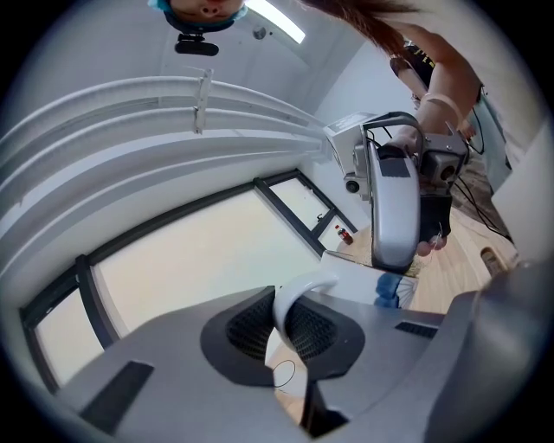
Prompt: How far away does the spot at pixel <205, 139> sit from the point where this was shot (inches)?
Response: 32.6

Prompt: Please report the distance between the lens and the spot at pixel <383, 125>. Measure in inches.
Response: 3.4

Prompt: how far away is the spot at pixel <219, 236> from the camera in this shot
Measure in inches.
Response: 37.9

Prompt: Which is farther away in this picture, the spot at pixel <222, 131> or the spot at pixel <336, 240>?
Response: spot at pixel <336, 240>

Prompt: What's the distance to the spot at pixel <274, 124> from the camera position (inches)?
Response: 44.6

Prompt: how far between the spot at pixel <222, 131> and the spot at pixel <263, 218>
Measure in inches.
Response: 33.5

